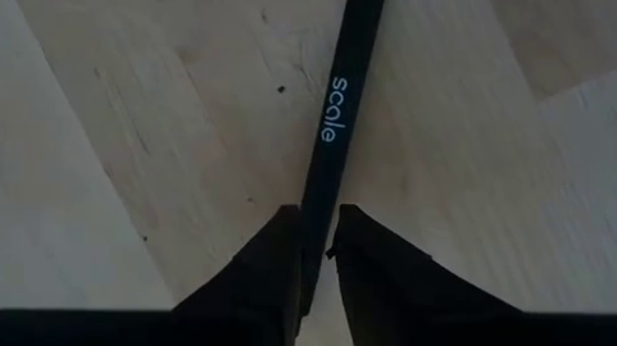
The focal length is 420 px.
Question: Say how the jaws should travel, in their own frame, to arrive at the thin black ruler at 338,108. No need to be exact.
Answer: right 1 centimeter; up 3 centimeters; forward 1 centimeter

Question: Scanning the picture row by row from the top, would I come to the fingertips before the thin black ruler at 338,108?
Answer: no

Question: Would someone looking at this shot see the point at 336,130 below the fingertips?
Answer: no

